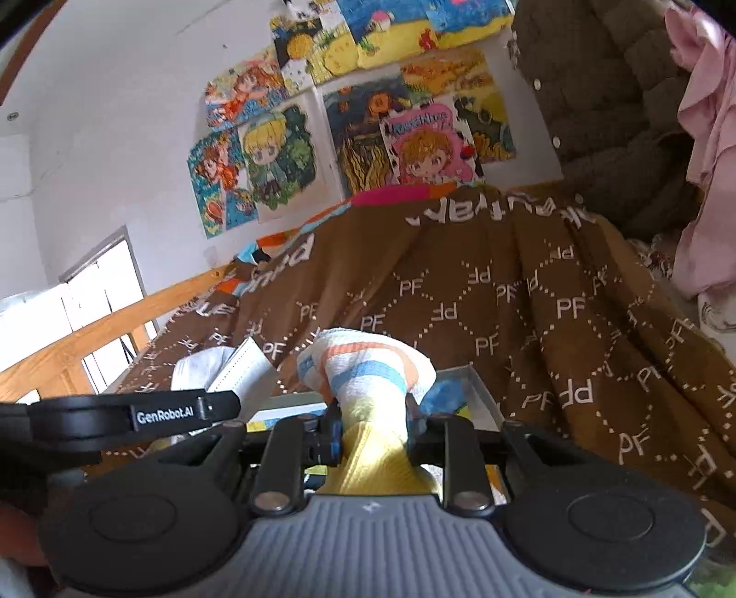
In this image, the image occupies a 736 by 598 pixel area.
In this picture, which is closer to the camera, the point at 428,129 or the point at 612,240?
the point at 612,240

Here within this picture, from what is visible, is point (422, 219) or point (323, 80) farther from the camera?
point (323, 80)

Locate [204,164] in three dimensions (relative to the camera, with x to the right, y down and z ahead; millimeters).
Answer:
(-619, -570, 1055)

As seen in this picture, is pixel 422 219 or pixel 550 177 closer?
pixel 422 219

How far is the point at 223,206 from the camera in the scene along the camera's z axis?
3.590 ft

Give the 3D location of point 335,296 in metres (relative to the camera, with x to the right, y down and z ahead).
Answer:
(-0.053, -0.032, 0.483)

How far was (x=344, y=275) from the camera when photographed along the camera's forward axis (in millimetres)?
509

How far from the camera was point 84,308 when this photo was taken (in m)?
1.54

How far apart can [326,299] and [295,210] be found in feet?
2.22

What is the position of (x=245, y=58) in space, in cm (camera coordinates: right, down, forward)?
(-44.9, -92.7, 88.5)

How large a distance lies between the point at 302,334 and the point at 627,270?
45.7 centimetres

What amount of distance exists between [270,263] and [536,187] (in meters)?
0.72

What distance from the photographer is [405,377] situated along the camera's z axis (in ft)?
0.47

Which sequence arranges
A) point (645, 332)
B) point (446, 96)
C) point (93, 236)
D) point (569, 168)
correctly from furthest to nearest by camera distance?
1. point (93, 236)
2. point (446, 96)
3. point (569, 168)
4. point (645, 332)

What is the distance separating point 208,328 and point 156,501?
0.64 metres

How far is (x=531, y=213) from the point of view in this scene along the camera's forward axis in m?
0.48

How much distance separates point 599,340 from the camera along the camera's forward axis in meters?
0.27

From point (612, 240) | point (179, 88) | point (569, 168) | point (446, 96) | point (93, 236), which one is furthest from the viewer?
point (93, 236)

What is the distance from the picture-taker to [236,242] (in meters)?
1.13

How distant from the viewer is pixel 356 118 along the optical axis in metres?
0.90

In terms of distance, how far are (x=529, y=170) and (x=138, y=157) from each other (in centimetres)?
151.8

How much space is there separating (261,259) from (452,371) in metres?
0.72

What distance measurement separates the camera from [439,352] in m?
0.40
